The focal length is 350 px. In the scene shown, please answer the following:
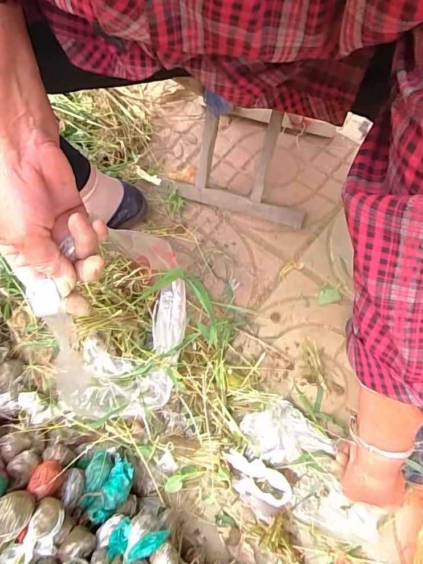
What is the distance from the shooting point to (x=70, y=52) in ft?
1.047

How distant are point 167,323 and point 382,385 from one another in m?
0.271

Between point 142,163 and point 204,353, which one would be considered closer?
point 204,353

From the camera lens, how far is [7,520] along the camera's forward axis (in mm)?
403

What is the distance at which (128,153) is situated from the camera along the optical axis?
68.0cm

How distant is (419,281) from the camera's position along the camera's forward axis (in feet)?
0.689

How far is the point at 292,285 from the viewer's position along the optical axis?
2.018ft

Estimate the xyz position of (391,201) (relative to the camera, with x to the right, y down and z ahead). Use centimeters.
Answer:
(9.6, -4.3, 18.7)

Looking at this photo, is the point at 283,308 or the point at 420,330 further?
the point at 283,308

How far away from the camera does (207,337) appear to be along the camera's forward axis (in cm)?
58.2

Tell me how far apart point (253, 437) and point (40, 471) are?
0.294m

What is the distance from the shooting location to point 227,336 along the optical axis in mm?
586

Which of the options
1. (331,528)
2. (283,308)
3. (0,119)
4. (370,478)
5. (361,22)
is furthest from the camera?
(283,308)

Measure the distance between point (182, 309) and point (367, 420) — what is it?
0.243m

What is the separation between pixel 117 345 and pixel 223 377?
0.581ft

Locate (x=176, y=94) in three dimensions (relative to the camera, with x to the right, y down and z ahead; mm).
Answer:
(-76, -407, 760)

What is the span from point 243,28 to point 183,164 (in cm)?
57.7

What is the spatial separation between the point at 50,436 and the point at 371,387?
462mm

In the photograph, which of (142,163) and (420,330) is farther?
(142,163)

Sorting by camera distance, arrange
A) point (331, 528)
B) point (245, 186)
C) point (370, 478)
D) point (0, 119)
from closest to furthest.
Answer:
point (0, 119) → point (370, 478) → point (331, 528) → point (245, 186)

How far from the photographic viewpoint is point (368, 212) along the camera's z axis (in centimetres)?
20.3

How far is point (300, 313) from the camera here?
59.7 centimetres

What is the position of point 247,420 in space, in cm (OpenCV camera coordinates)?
(5.4, 20.8, 52.7)
